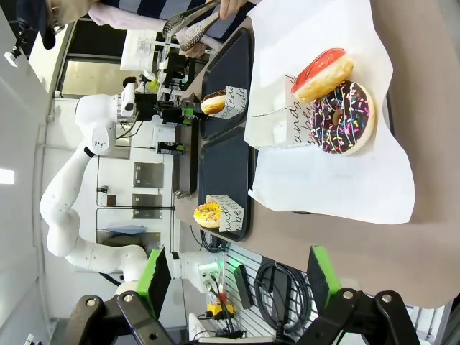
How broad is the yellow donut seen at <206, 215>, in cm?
around 5.8 cm
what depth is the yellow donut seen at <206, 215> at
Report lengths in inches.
around 23.5 in
